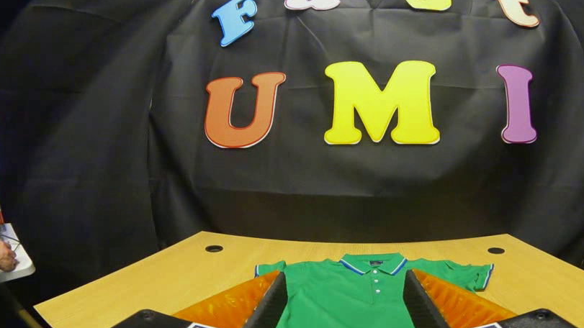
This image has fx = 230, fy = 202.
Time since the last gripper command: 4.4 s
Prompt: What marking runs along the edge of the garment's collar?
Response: blue and white stripes

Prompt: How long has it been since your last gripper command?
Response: 4.4 s

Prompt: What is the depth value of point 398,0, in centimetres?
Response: 56.6cm

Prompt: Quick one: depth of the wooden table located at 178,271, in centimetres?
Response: 47.9cm

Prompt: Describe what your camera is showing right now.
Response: A green polo shirt lies spread on a light wooden table between the gripper's fingers, with colorful letters on a black curtain behind it.

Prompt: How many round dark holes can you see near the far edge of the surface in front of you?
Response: two

